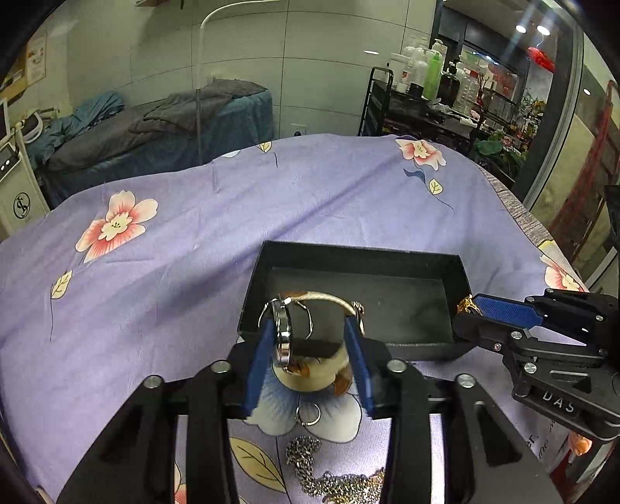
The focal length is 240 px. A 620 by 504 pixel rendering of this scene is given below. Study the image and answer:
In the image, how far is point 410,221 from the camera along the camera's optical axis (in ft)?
0.988

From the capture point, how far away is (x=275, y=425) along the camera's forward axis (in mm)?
154

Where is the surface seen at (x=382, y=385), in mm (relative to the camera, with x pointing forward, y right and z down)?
(74, 26, 45)

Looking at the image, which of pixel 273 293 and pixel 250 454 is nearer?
pixel 250 454

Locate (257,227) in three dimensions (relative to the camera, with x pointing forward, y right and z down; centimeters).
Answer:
(25.7, -5.8, -3.7)

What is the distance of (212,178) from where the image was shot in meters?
0.346

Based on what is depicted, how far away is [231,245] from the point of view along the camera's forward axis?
237 millimetres

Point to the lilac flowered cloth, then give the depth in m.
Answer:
(194, 271), 0.215 m

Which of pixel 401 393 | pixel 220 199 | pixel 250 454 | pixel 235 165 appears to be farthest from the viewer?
pixel 235 165

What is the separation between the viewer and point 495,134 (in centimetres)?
161.3

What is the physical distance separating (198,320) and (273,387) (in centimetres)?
9.8

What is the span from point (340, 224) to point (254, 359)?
0.233m

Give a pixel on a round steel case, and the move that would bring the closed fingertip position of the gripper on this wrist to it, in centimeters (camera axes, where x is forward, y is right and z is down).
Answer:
(282, 336), offset (-1.7, -1.3, 0.3)

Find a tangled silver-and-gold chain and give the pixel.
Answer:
(329, 477)

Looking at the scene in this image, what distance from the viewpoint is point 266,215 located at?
0.896 feet

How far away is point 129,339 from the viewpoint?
17.5cm

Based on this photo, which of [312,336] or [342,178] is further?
[342,178]

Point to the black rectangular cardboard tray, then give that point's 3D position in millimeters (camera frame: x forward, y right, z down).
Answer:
(360,251), at (217, 47, -9)

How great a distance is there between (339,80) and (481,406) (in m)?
1.364

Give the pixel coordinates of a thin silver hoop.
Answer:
(306,413)

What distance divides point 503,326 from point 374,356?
3.47 inches

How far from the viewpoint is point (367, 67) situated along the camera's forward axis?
2.912 feet
